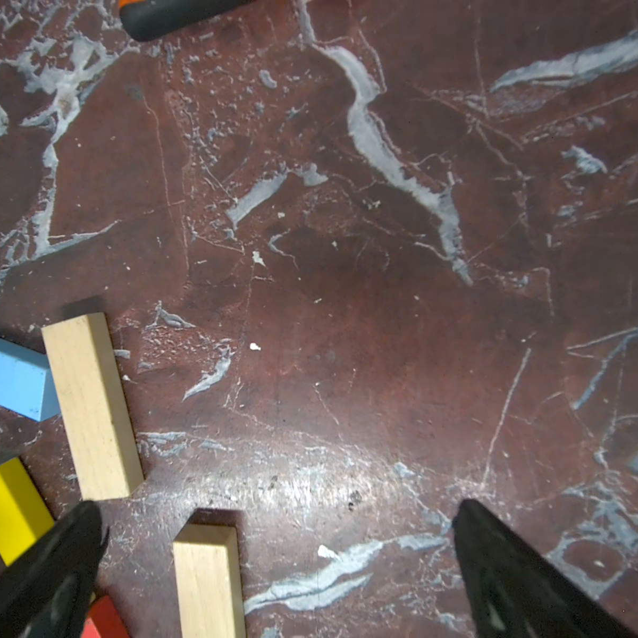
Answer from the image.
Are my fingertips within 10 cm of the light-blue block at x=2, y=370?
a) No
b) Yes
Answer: a)
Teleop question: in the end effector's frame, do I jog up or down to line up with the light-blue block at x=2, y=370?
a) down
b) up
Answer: a)
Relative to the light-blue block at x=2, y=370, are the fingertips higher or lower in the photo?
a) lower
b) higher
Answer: a)
